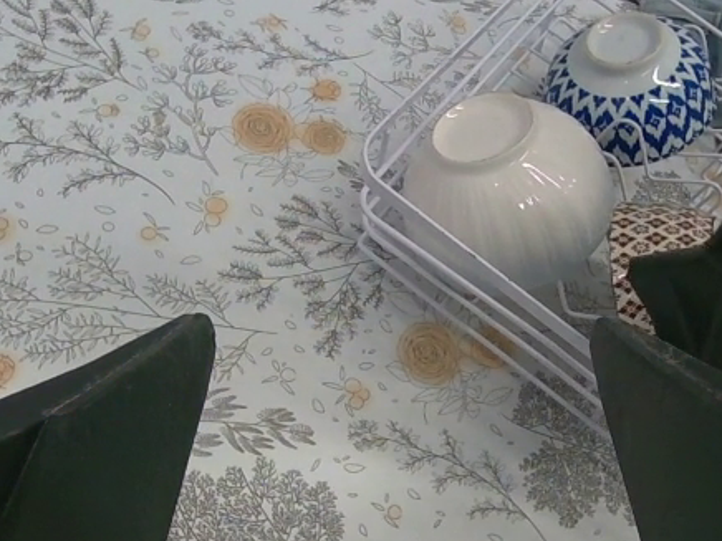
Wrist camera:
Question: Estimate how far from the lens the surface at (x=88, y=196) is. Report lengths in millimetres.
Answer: 389 mm

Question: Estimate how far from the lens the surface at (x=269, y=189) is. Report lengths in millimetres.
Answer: 414 mm

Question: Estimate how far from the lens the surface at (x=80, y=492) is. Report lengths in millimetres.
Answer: 95 mm

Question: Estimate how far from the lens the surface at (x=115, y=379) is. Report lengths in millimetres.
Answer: 106 mm

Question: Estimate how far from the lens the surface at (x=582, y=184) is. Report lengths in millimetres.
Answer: 311 mm

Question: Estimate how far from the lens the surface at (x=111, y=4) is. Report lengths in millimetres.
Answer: 446 mm

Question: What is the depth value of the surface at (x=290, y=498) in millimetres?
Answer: 345 mm

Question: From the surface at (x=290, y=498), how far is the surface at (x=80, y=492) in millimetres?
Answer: 265 mm

